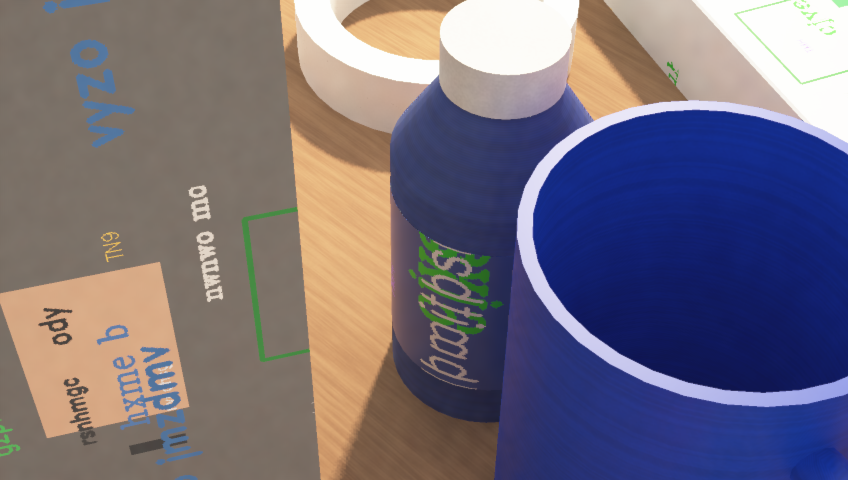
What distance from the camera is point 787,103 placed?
397 millimetres

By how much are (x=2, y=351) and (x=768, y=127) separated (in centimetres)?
16.8

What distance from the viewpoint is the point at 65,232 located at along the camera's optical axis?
0.170 metres

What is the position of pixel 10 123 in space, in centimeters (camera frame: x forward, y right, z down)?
(15.6, -5.0, -1.4)

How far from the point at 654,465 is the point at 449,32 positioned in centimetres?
11.0

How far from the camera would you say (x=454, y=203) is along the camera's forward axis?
30.3 centimetres

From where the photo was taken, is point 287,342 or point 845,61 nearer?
point 287,342

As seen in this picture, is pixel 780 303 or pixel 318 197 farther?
pixel 318 197

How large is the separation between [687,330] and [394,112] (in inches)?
5.73

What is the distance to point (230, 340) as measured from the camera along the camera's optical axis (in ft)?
0.640

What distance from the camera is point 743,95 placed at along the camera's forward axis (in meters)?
0.420

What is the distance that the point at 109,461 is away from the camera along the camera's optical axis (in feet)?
0.681

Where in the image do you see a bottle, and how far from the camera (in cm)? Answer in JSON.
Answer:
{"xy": [471, 195], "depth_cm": 30.2}

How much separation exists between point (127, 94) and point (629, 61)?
1.101ft

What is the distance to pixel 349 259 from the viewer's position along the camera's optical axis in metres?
0.402

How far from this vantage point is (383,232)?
0.410m

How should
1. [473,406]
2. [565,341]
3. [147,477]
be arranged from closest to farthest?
[147,477]
[565,341]
[473,406]

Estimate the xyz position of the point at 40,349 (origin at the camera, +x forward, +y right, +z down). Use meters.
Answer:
(0.185, -0.055, 0.016)
